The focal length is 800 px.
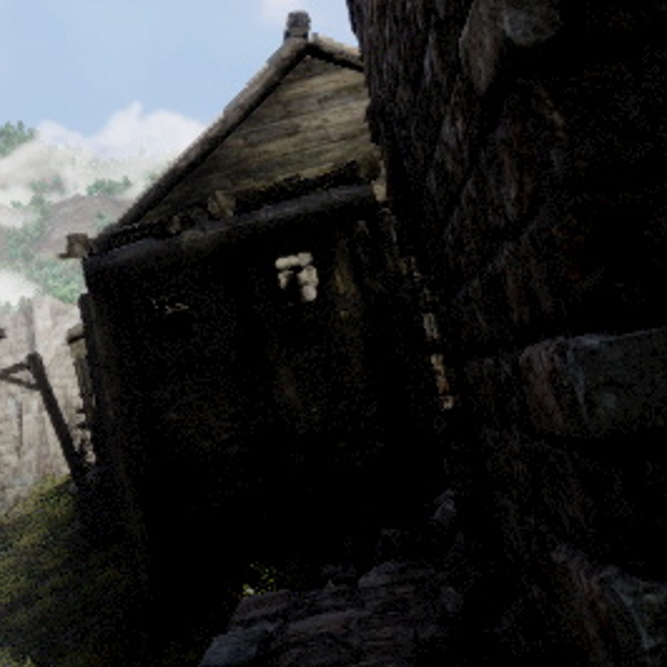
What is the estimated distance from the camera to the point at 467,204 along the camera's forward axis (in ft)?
13.4

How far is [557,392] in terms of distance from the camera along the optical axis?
282 centimetres

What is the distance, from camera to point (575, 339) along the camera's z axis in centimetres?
253

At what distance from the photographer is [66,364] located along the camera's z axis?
3524cm

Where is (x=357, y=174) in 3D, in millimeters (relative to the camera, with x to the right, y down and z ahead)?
(320, -2388, 12255)

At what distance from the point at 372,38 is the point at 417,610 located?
4.86 m

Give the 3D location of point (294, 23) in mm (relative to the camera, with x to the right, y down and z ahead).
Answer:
(-725, -5402, 14204)

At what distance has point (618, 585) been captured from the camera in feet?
8.41

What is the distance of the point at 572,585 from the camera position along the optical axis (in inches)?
124

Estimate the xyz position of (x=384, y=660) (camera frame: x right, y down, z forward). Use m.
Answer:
(0.33, 2.17, 5.29)

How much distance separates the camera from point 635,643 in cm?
249

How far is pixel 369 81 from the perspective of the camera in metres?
8.27

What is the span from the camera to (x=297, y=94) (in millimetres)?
14523
